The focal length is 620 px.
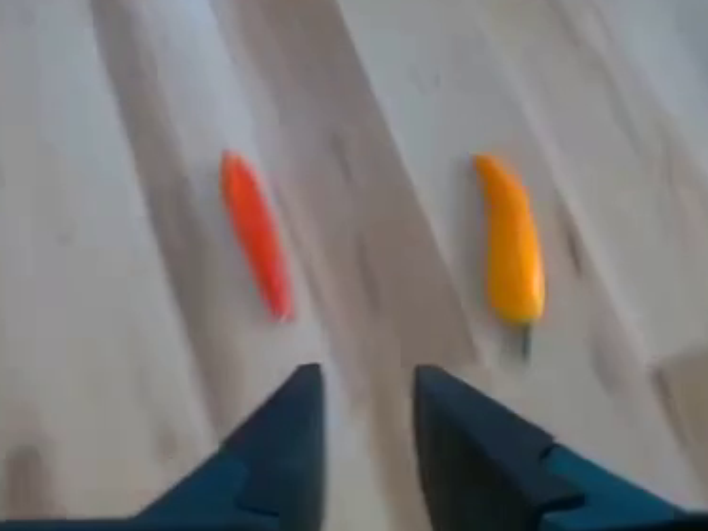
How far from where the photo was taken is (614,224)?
0.660 feet

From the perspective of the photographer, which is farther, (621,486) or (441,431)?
(441,431)

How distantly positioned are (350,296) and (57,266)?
0.102 metres

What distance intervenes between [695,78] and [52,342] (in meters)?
0.232

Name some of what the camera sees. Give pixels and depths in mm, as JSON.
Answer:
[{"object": "orange pepper", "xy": [511, 243], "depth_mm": 192}, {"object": "red pepper", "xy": [255, 234], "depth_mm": 198}]

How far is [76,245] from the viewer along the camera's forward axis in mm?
209

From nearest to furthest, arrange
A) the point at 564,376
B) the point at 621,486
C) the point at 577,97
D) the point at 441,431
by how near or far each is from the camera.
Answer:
the point at 621,486 → the point at 441,431 → the point at 564,376 → the point at 577,97

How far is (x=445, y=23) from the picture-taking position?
0.220 m

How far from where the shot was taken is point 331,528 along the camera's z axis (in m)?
0.184

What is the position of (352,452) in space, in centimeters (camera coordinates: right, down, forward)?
(-0.1, 5.8, 18.9)

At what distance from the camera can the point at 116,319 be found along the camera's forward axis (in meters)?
0.202

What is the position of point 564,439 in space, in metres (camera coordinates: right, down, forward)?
(0.063, 0.052, 0.187)

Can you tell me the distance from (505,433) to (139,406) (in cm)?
14.9

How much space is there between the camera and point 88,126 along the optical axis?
0.219m

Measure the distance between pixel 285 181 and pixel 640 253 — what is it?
11.7cm

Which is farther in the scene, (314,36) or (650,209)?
(314,36)

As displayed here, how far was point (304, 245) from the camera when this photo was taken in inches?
8.05

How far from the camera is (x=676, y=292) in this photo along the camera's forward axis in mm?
195
